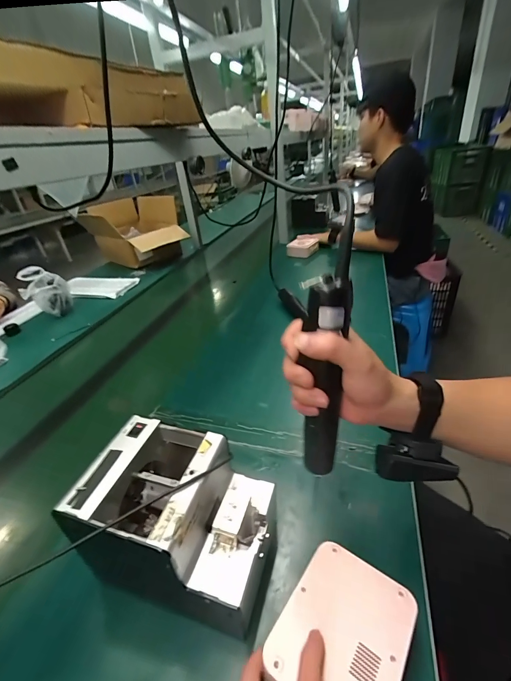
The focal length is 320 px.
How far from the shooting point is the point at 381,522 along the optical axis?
409mm

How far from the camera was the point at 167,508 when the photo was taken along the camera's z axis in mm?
284

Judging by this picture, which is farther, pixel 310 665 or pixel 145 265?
pixel 145 265

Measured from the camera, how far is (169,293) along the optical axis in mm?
1309

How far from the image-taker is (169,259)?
4.885ft

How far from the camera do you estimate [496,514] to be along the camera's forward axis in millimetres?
1071

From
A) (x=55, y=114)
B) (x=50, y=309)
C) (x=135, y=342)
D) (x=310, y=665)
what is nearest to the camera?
(x=310, y=665)

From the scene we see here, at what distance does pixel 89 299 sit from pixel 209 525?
3.386 feet

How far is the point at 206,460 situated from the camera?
325 mm

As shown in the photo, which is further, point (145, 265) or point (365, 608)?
point (145, 265)

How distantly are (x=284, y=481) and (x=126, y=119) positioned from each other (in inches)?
23.95

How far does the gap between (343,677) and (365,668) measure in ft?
0.061

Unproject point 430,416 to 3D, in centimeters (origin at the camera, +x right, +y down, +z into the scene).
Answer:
(16.6, 7.2, 30.2)

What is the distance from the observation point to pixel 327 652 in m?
0.262

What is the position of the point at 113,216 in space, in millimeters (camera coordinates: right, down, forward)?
(-729, -638, 1627)

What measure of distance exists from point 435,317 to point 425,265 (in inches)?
28.37

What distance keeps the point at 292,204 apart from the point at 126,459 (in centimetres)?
161.4

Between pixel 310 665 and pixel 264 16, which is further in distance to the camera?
pixel 264 16

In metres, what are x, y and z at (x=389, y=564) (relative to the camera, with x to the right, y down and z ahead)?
(0.158, 0.264, 0.373)

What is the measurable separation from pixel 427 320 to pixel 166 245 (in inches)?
49.24

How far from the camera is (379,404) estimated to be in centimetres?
28.5

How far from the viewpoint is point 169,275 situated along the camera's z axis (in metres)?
1.285

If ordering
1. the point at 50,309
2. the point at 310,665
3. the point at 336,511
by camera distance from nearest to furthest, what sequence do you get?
the point at 310,665 < the point at 336,511 < the point at 50,309
